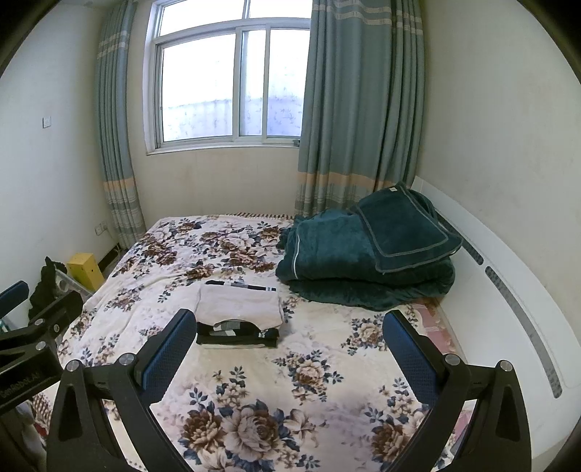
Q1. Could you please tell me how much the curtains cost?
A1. I'm afraid the price of the curtains can't be told from a photo.

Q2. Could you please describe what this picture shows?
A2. A bed with a flowery cover and some folded fabrics on it stands in a pale room below a curtained window, with black gripper parts in the foreground.

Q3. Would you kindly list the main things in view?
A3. Bed, floral cover, folded fabrics, curtains, window, gripper parts.

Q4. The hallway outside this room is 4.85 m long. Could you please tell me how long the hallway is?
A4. The hallway is 4.85 m long.

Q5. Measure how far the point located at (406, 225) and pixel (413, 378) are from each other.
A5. around 786 mm

